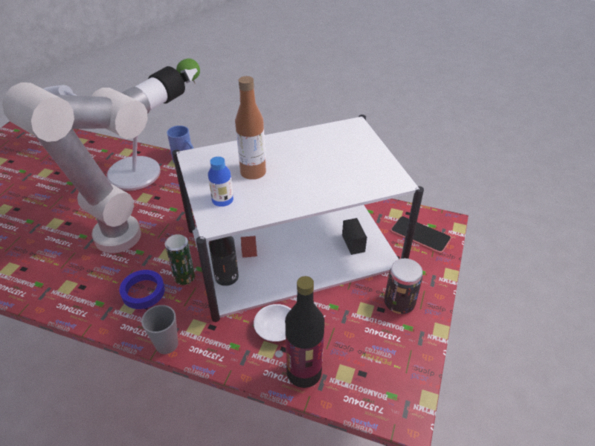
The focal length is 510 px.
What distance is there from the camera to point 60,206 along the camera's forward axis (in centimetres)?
148.9

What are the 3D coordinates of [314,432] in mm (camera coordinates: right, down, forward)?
(60, 746, 1820)

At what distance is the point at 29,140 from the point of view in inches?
68.02

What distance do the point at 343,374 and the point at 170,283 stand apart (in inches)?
19.18

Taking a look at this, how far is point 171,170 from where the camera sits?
1609 millimetres

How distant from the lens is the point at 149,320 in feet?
3.64

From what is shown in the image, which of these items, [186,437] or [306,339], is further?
[186,437]

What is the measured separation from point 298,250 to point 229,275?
0.21 metres

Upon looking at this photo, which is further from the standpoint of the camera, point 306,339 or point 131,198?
point 131,198

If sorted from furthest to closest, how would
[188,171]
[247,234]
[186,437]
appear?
[186,437] → [247,234] → [188,171]

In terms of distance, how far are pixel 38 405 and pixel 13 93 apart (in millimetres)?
1336

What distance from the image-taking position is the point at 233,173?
1.17 meters

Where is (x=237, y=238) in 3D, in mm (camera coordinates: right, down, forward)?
(-162, 43, 1379)

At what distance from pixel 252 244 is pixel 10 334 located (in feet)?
4.60

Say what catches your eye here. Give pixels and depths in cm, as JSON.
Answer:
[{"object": "cup", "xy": [158, 322], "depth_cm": 113.5}, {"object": "bottle", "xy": [304, 337], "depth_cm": 94.6}, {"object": "jar", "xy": [403, 285], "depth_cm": 113.9}]

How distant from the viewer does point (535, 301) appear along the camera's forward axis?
223.6cm

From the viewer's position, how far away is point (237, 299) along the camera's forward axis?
4.039 feet

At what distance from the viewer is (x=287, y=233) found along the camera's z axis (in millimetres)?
1395
